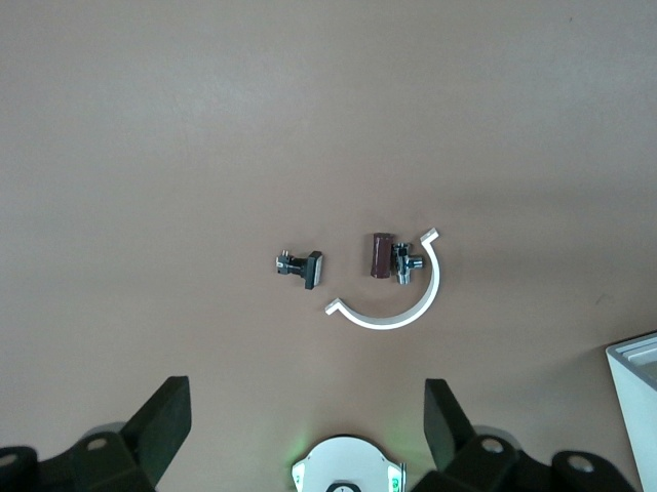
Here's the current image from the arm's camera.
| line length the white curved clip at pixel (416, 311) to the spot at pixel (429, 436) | 45.6 centimeters. |
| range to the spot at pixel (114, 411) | 69.0 centimeters. |
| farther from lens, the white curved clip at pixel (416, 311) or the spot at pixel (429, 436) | The white curved clip at pixel (416, 311). |
